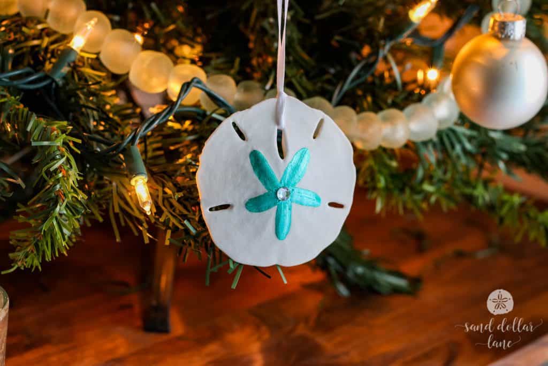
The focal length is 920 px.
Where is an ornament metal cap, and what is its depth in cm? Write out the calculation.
Pixel: (507, 26)
Endpoints: (488, 23), (525, 28)
Size in the image = sqrt((525 - 488)^2 + (28 - 23)^2) = 37 px
Physical size ≈ 1.8 cm
Distance from the camera = focal length * physical size / size in the image = 920 * 1.8 / 37 = 44.8 cm
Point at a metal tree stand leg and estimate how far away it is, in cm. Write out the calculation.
Pixel: (161, 287)
Endpoints: (156, 332), (162, 230)
Size in the image = sqrt((162 - 156)^2 + (332 - 230)^2) = 102 px
Physical size ≈ 5.7 cm
Distance from the camera = focal length * physical size / size in the image = 920 * 5.7 / 102 = 51.4 cm
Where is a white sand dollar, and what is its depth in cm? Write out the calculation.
Pixel: (277, 184)
Endpoints: (240, 261), (310, 108)
Size in the image = sqrt((310 - 240)^2 + (261 - 108)^2) = 168 px
Physical size ≈ 7.3 cm
Distance from the camera = focal length * physical size / size in the image = 920 * 7.3 / 168 = 40.0 cm
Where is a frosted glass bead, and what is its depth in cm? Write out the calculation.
Pixel: (119, 51)
Endpoints: (113, 72), (126, 30)
Size in the image = sqrt((126 - 113)^2 + (72 - 30)^2) = 44 px
Physical size ≈ 2.1 cm
Distance from the camera = focal length * physical size / size in the image = 920 * 2.1 / 44 = 43.9 cm
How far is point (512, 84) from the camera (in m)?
0.440
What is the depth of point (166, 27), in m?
0.506
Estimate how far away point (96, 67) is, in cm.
47.1
